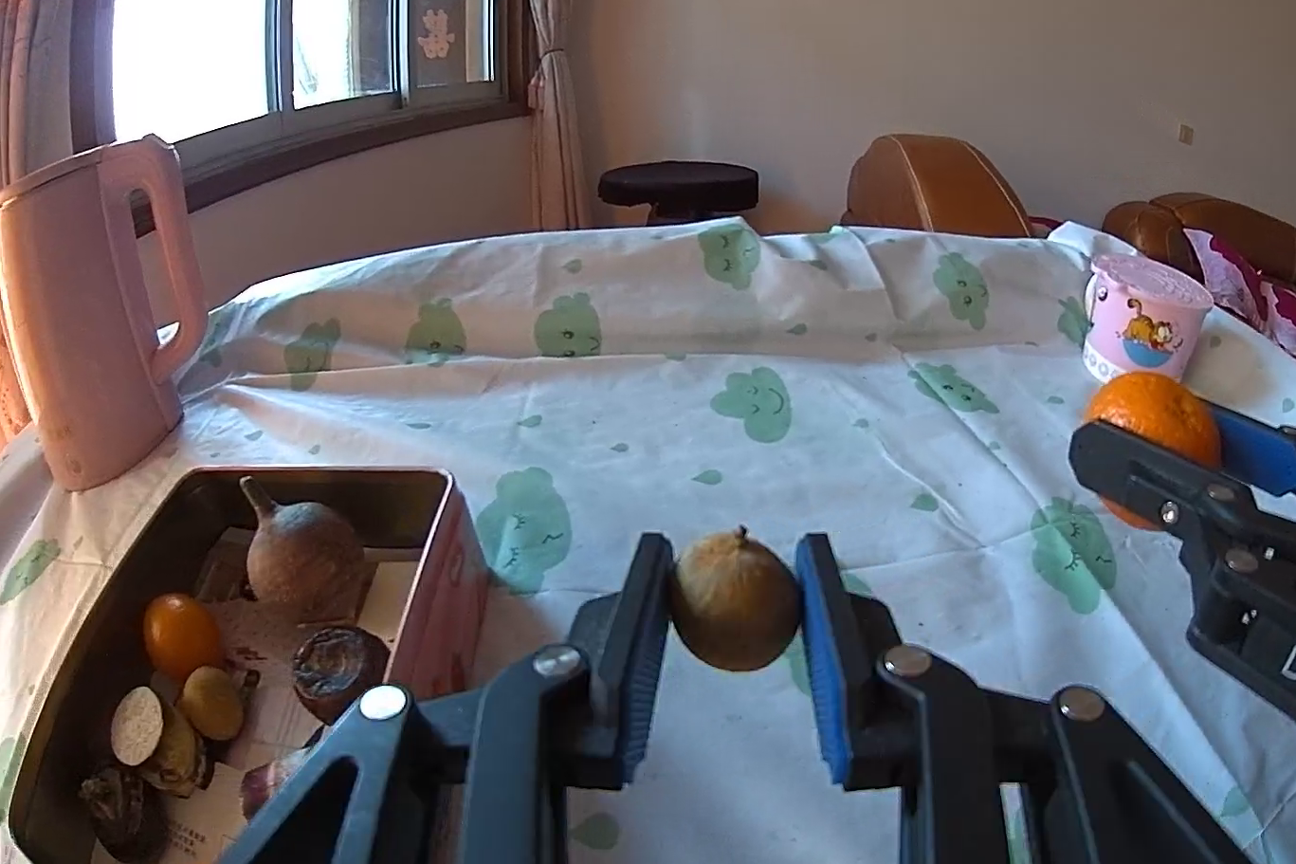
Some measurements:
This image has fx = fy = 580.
To help a person at the camera spot the orange near (1147, 404), should I tell them it's left or right of the small brown round fruit near (737, 606)?
[a] right
[b] left
[a]

Viewing this photo the right way up, on which side of the small brown round fruit near (737, 606) does the orange near (1147, 404) appear: left or right?
[a] left
[b] right
[b]

If the photo were a map with north at the top, would the small brown round fruit near (737, 606) be south of the orange near (1147, 404)?
[a] yes
[b] no
[a]

